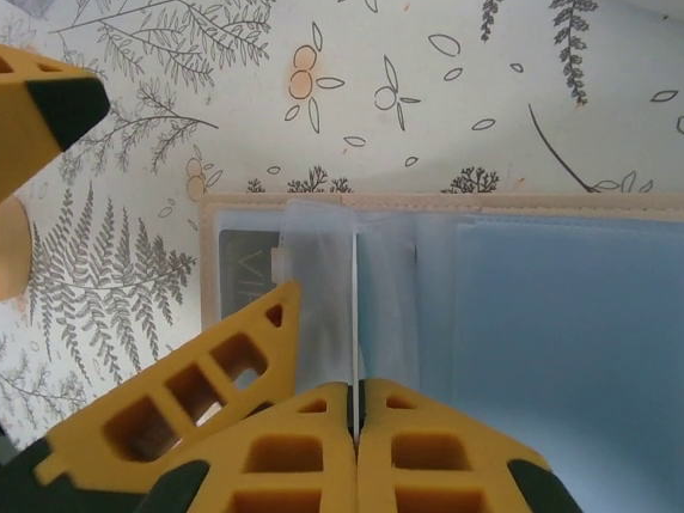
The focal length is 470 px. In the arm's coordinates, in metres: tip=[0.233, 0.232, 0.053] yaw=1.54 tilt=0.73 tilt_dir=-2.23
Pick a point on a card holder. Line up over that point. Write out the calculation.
Card holder: pixel (568, 331)
Spot straight below the gripper: (438, 358)
Gap right in the image ≈ 0.032 m
Gap up in the image ≈ 0.011 m
Image right, in the arm's axes = (cos(yaw), sin(yaw)) = (cos(1.54), sin(1.54)) = (0.031, 1.000)
Image up, in the arm's axes = (-sin(yaw), cos(yaw)) = (-1.000, 0.031)
Move = gap right × image right + gap up × image up = 0.032 × (0.031, 1.000) + 0.011 × (-1.000, 0.031) = (-0.010, 0.032) m
Goal = tip + move = (0.233, 0.232) + (-0.010, 0.032) = (0.223, 0.264) m
Distance to move = √((-0.010)² + 0.032²) = 0.034 m
Lined up before the move (within 0.02 m)? 0.034 ≥ 0.02, so no
